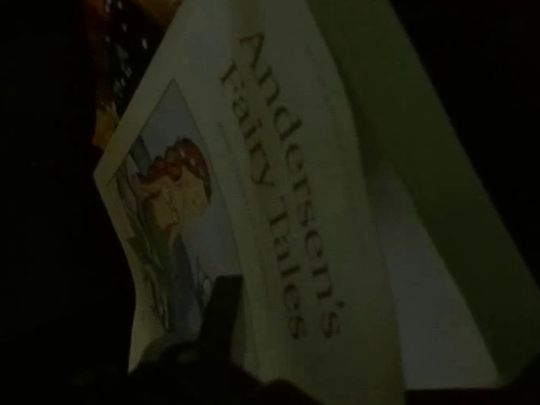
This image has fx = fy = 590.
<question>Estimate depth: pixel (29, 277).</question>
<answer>33.3 cm</answer>
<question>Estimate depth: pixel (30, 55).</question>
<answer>35.1 cm</answer>
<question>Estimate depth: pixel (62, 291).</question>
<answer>34.0 cm</answer>
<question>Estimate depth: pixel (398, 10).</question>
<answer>18.5 cm</answer>
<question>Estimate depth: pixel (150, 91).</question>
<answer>21.3 cm</answer>
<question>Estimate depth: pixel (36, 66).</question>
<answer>35.2 cm</answer>
